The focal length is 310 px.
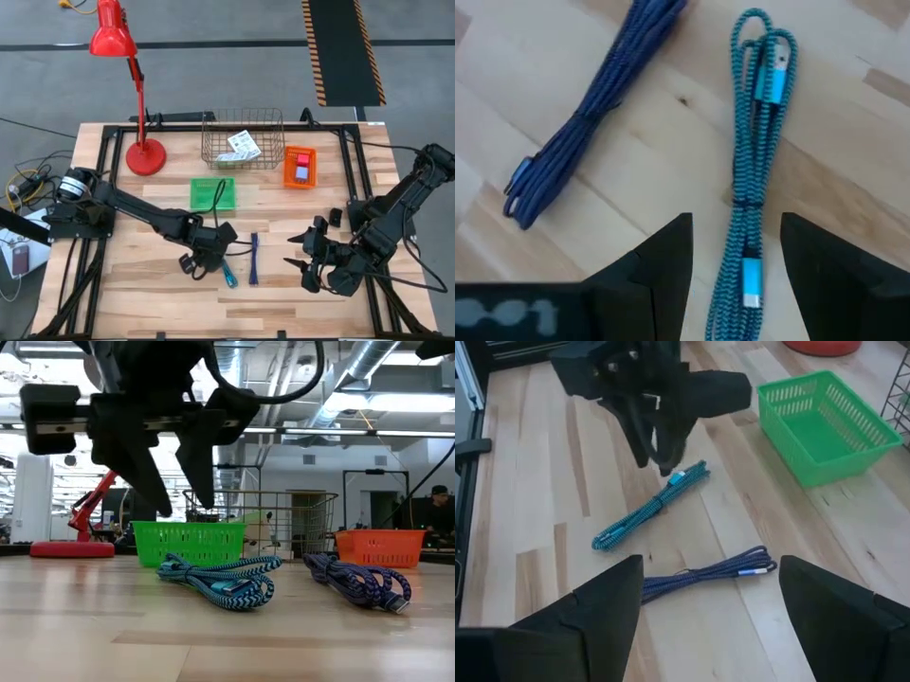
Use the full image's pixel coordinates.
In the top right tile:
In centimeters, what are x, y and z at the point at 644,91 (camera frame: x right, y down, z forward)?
(-2.2, -4.7, 18.6)

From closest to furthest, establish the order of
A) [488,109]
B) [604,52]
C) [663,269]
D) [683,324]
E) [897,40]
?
[663,269]
[897,40]
[683,324]
[604,52]
[488,109]

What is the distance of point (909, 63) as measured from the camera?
13.6 centimetres

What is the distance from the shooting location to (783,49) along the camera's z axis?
0.150 metres

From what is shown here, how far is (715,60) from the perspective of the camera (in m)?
0.171

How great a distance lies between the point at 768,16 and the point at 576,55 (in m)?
0.123

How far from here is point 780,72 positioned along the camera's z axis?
14.8 cm

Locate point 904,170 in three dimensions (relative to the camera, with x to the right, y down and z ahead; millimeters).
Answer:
(105, 0, 135)

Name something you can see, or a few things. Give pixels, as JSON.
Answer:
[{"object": "dark blue cable", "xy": [586, 119]}, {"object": "teal braided cable", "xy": [753, 180]}]

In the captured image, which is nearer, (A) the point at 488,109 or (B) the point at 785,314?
(B) the point at 785,314

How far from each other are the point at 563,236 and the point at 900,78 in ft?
0.687

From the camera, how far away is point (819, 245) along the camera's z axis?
7.5 cm

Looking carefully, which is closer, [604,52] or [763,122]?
[763,122]

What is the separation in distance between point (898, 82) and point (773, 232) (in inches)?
3.75

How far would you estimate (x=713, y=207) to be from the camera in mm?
168

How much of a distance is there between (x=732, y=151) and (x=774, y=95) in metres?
0.036

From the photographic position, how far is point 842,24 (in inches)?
5.80

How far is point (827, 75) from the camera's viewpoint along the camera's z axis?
0.489ft
